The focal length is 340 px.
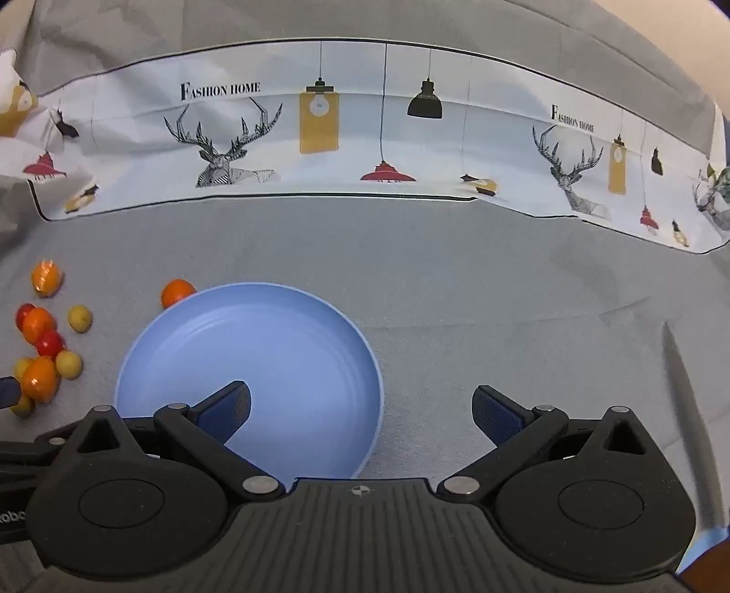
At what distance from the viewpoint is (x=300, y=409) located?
0.240 m

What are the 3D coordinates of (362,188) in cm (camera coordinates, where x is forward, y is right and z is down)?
(44.9, 0.1, -16.2)

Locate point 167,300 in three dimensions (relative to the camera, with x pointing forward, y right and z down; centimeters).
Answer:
(26.9, -17.4, -0.5)

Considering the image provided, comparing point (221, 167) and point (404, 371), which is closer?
point (404, 371)

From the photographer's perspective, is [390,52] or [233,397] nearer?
[233,397]

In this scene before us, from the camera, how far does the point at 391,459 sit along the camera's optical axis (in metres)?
0.224

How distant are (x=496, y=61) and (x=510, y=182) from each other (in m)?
0.218

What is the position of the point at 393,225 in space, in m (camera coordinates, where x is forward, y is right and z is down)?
(0.401, 0.037, -0.097)

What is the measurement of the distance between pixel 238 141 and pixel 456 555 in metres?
0.565

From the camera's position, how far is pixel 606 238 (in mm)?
472

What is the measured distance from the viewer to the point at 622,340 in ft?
1.038

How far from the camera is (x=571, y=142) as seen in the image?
51.2cm

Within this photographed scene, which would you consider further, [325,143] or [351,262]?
[325,143]

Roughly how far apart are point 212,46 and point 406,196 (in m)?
0.389

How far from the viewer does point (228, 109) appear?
437mm

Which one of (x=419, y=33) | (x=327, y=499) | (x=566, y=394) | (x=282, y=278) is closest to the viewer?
(x=327, y=499)

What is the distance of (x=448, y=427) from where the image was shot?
244 millimetres

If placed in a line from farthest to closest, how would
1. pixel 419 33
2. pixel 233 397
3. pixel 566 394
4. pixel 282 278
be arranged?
pixel 419 33, pixel 282 278, pixel 566 394, pixel 233 397

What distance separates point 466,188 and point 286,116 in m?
0.300

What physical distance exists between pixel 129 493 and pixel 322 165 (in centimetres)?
49.7

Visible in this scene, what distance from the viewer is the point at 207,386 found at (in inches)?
9.45

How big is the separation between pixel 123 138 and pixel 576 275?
2.344 feet

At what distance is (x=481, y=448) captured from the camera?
0.763 feet
